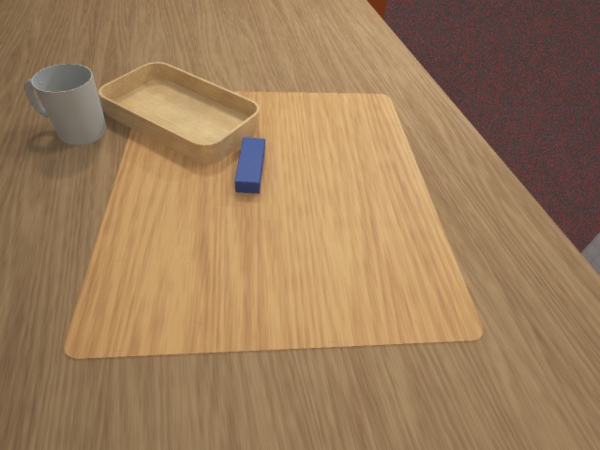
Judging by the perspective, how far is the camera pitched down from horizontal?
48 deg
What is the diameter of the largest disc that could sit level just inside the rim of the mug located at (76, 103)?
7 centimetres
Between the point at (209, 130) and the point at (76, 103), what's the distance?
17 centimetres
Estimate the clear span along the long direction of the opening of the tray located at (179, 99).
21 centimetres
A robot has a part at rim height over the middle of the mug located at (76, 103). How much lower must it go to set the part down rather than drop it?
8 centimetres
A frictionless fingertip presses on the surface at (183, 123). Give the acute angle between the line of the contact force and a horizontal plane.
90 deg
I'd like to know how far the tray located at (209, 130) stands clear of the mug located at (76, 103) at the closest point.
1 centimetre
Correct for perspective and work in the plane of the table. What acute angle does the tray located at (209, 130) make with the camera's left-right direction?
33 deg
